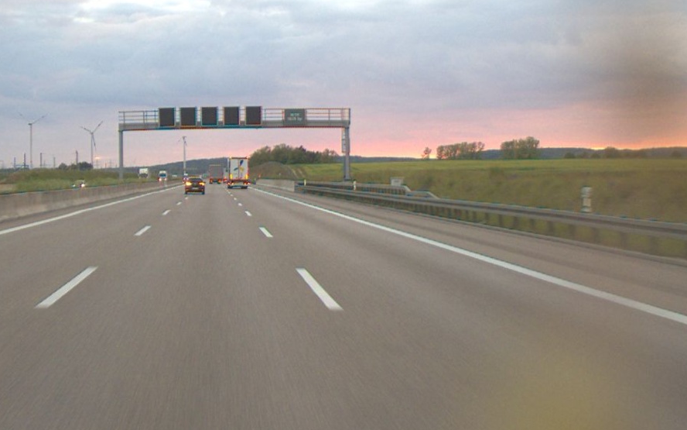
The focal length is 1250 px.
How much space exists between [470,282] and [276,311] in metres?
5.39

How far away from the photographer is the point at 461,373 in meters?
10.1

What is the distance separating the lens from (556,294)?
17286mm

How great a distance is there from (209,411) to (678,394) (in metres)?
3.42

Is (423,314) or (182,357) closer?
(182,357)

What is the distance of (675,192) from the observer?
109 ft

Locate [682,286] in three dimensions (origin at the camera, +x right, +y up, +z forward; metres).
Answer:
(4.93, -0.98, 18.72)

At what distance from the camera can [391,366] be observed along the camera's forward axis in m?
10.3

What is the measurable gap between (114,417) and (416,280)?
37.1 feet

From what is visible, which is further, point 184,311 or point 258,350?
point 184,311

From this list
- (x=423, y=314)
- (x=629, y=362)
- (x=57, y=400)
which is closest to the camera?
(x=57, y=400)

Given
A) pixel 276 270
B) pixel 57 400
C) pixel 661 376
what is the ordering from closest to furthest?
pixel 57 400 < pixel 661 376 < pixel 276 270

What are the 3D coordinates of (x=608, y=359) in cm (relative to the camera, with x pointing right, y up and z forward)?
(227, -118, 1102)

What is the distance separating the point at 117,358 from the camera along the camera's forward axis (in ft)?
34.5

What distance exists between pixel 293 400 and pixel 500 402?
142 cm

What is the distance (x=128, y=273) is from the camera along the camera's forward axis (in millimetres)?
19490

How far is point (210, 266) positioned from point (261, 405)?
12663 millimetres

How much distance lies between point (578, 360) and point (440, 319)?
3.25m

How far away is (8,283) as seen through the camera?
17.3 meters

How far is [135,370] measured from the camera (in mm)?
9775

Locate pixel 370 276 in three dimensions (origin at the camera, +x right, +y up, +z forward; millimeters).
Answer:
(421, -903, 19583)

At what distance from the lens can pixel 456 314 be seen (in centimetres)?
1436

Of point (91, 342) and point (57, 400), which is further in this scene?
point (91, 342)
